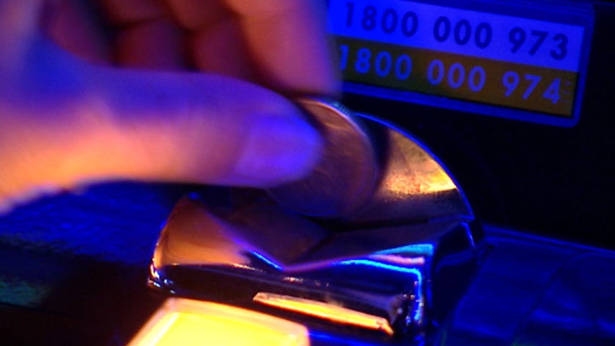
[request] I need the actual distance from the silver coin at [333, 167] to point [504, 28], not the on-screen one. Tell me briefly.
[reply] Around 53 millimetres, point to point.
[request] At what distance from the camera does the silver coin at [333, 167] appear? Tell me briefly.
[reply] Roughly 285 millimetres from the viewpoint.
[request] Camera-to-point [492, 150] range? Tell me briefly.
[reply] 310 millimetres, roughly.
